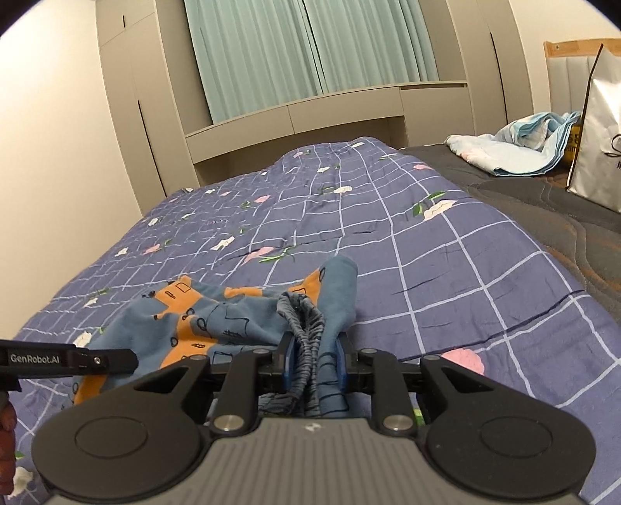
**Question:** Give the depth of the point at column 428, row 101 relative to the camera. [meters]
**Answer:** approximately 1.411 m

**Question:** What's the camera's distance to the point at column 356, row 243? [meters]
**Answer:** approximately 0.338 m

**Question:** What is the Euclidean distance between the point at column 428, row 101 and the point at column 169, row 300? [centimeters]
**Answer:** approximately 177.2 cm

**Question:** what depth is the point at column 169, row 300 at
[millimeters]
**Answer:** approximately 224 mm

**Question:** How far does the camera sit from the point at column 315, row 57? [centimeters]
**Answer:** approximately 166.6 cm

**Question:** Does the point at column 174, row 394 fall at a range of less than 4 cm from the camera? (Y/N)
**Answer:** N

